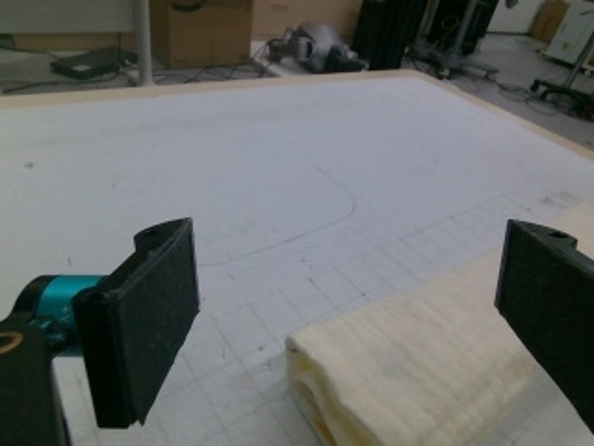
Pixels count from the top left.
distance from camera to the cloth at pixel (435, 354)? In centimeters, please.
16.1 cm.
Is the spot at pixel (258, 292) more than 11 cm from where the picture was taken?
Yes.
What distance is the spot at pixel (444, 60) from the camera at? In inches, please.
126.1 in.
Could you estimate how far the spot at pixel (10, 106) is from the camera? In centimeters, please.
32.7 cm.
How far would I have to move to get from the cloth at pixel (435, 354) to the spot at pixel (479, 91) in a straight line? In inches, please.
126.2 in.
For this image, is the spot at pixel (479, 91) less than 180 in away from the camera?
Yes.
